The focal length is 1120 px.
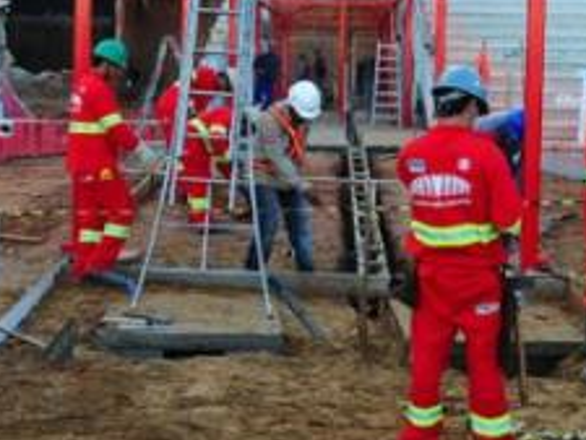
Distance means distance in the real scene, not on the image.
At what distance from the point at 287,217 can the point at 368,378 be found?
2.43 metres

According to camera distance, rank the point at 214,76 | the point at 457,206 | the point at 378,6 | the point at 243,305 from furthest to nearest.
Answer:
the point at 378,6, the point at 214,76, the point at 243,305, the point at 457,206

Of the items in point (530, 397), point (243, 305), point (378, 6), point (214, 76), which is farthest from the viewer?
point (378, 6)

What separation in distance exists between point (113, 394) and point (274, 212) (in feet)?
8.82

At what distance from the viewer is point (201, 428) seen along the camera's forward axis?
17.5ft

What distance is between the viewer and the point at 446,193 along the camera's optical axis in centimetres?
461

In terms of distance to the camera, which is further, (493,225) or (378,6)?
(378,6)

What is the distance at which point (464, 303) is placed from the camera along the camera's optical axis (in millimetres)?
4630

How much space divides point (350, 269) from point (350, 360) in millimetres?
2844

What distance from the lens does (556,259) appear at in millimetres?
9200

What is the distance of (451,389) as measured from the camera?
6.08 meters

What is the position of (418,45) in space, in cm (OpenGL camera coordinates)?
(187, 261, -1667)

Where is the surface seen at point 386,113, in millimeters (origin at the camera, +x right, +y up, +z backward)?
(1533, 1755, -18328)

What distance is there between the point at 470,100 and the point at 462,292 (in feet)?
2.66

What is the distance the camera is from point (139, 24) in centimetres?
2573

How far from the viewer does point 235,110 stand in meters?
7.41

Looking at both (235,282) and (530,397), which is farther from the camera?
(235,282)

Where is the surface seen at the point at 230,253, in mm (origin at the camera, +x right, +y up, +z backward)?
(-505, -266, -9056)

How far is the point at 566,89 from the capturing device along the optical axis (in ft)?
44.5

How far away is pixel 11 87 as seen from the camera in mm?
19403

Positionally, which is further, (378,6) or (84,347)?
(378,6)

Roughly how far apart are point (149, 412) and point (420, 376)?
4.93 ft

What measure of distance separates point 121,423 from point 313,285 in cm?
258
